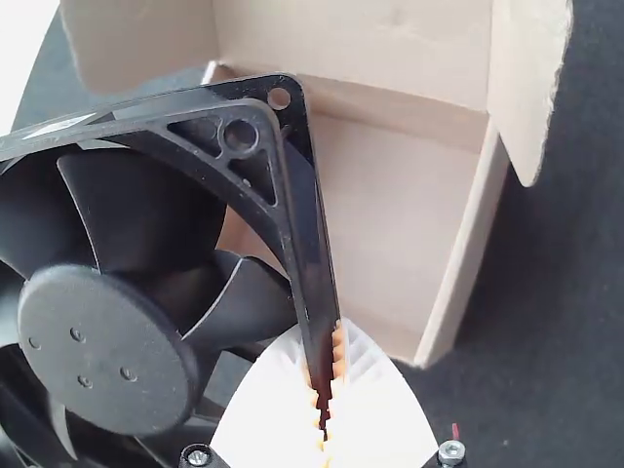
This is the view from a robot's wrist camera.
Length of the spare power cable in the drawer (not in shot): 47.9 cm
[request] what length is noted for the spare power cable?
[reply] The spare power cable is noted as 47.9 cm long.
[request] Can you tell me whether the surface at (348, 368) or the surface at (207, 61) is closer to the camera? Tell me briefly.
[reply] The surface at (348, 368) is in front.
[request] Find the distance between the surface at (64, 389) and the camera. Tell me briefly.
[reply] 13.9 centimeters.
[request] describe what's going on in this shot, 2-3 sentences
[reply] A wrist or hand-held gripper with white fingers and orange ridged pads is holding a black fan by its frame. Behind it, an open cardboard box sits on a dark surface. The box looks empty from what's visible.
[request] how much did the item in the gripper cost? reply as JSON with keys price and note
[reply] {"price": null, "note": "can't tell the price from a photo"}
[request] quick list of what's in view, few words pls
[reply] Black fan, open cardboard box, gripper fingers, dark surface
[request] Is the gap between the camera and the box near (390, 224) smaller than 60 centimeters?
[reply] Yes
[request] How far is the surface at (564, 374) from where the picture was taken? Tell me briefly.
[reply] Maybe 29.0 centimeters.
